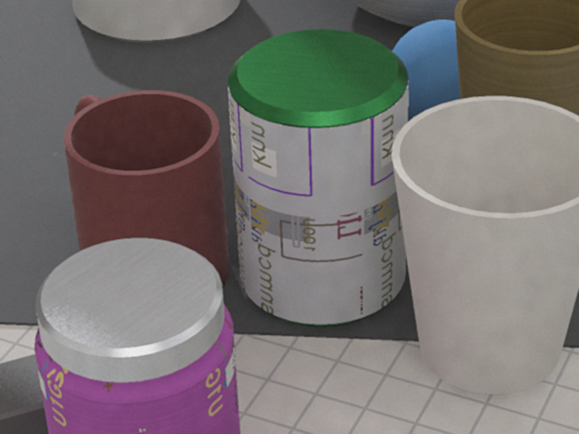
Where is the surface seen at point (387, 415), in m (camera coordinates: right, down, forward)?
(0.040, 0.080, 0.629)

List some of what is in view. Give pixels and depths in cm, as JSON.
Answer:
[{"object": "cup", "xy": [490, 261], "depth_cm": 58.2}, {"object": "jar", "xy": [136, 343], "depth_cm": 51.2}]

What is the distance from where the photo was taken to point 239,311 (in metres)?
0.683

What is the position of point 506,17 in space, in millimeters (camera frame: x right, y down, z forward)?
(97, -89, 692)

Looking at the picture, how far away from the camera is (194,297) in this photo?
1.738 ft

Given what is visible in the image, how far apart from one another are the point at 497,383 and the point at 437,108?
0.115 m

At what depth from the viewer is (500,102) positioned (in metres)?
0.632

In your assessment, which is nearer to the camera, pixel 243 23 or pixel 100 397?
pixel 100 397

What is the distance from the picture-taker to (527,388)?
63.6cm

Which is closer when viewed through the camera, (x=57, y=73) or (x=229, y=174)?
(x=229, y=174)

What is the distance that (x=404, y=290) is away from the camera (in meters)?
0.691

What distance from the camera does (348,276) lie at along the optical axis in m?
0.652

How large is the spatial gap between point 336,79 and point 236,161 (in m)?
0.056

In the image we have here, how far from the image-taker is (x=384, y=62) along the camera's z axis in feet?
2.087

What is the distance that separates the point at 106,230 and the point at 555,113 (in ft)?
0.632

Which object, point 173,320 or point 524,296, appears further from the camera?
point 524,296

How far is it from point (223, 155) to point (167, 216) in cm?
13.8

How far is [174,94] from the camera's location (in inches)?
26.93
